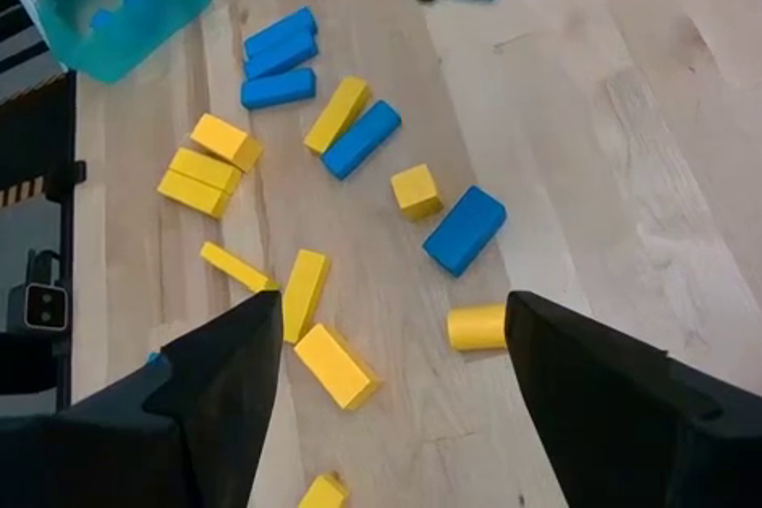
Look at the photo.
Question: Robot self-check: advance 15 centimeters in gripper direction; still short of the scattered blocks at pixel (358, 135)? Reply YES or NO.
Answer: YES

